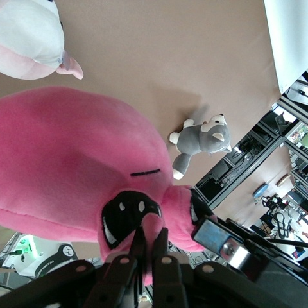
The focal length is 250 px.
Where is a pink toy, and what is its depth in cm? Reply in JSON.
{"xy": [56, 160], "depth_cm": 18.5}
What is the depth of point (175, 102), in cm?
78.7
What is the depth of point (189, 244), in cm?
24.5
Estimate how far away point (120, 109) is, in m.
0.215
